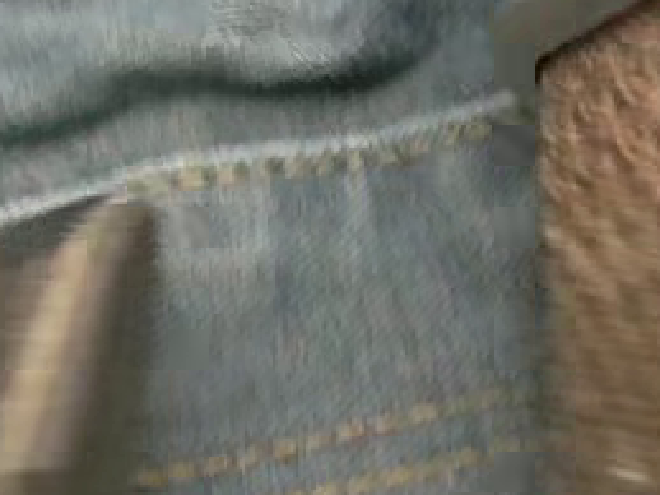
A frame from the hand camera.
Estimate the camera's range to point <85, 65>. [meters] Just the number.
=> 0.133
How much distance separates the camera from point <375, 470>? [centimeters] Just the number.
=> 11.4
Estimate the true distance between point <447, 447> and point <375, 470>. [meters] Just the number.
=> 0.008
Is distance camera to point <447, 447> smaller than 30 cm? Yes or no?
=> Yes.
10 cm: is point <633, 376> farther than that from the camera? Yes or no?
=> No.
